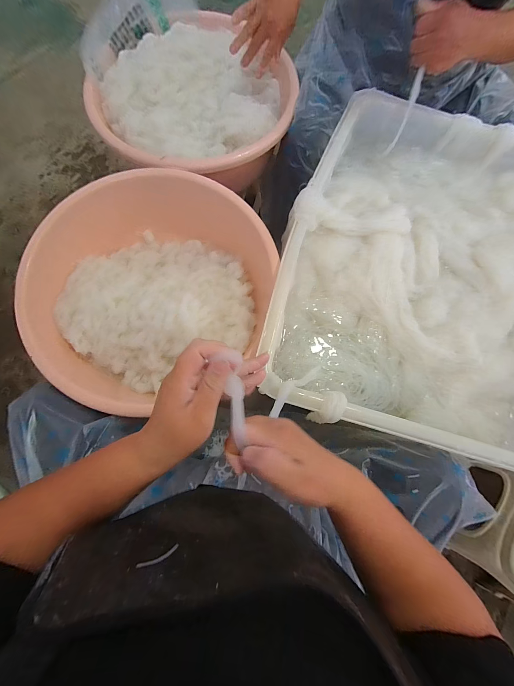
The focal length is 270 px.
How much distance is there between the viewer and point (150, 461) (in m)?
0.249

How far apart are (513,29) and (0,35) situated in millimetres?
1937

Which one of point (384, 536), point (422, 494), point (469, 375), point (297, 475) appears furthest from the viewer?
point (469, 375)

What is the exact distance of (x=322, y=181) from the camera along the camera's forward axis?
531 millimetres

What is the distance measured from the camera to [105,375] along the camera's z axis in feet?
1.822

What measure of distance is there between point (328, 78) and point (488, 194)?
0.423 meters

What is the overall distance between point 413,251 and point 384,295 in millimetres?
119

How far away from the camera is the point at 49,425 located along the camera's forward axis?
0.428 metres

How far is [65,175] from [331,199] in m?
1.049

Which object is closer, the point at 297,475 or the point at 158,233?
the point at 297,475

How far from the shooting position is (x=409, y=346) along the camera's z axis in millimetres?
503

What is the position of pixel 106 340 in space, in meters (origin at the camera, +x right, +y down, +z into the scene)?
(-0.290, -0.005, 0.528)

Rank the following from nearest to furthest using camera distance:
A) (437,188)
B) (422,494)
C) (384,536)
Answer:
(384,536) → (422,494) → (437,188)

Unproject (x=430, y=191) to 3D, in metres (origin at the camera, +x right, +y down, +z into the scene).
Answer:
(0.379, -0.331, 0.599)

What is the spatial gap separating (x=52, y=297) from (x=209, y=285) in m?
0.304

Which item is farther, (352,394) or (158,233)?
(158,233)

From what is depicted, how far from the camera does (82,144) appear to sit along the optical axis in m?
1.085

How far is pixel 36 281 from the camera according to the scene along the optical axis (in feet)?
1.681

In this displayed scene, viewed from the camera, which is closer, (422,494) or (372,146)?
(422,494)

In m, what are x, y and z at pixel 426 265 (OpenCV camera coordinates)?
(0.337, -0.155, 0.545)

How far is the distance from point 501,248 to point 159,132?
73.3cm

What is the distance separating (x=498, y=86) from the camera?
2.132 feet

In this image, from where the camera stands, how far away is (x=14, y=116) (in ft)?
4.112
